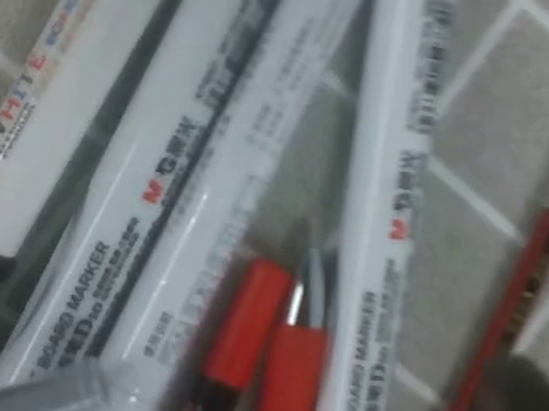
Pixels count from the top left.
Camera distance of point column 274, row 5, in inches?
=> approx. 7.6 inches
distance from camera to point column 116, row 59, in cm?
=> approx. 18.7 centimeters
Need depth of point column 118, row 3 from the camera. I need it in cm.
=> approx. 18.5 centimeters
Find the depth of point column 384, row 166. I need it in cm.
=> approx. 19.4 centimeters
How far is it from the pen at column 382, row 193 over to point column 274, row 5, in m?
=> approx. 0.043 meters
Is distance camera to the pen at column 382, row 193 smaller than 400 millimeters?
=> yep
